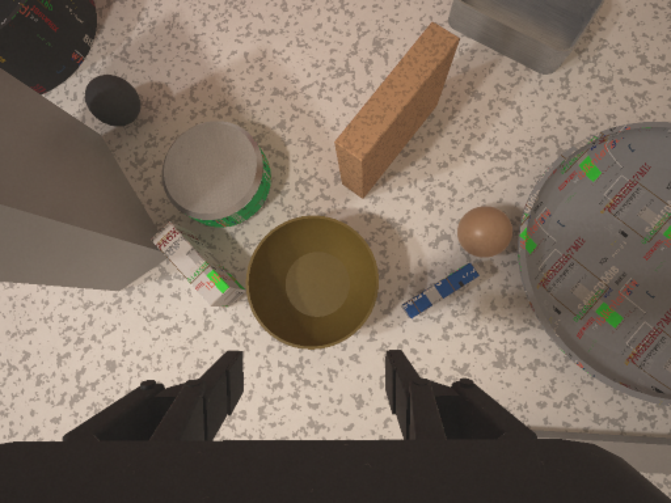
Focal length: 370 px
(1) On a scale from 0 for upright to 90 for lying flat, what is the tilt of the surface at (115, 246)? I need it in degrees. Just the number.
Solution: 0
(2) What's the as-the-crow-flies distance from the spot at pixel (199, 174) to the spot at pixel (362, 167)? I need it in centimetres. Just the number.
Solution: 13.6
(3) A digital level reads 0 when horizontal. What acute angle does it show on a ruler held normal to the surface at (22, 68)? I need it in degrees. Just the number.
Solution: 2
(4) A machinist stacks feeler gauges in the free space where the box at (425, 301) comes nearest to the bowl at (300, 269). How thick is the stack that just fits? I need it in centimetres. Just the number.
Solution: 2.6
